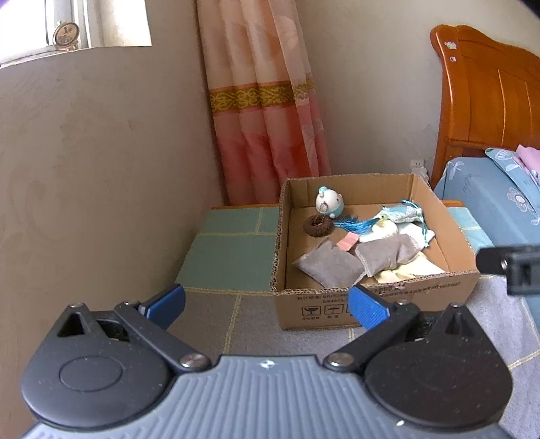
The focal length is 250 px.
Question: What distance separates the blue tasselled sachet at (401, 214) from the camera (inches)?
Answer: 14.1 inches

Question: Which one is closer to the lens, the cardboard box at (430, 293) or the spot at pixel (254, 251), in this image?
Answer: the cardboard box at (430, 293)

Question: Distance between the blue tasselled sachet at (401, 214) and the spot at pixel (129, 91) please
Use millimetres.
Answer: 454 millimetres

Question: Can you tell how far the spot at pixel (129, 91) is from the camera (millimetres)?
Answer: 286 millimetres

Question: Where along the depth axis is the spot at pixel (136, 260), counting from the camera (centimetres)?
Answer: 31.0 centimetres

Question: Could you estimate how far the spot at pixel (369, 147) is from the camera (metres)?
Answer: 1.063 metres

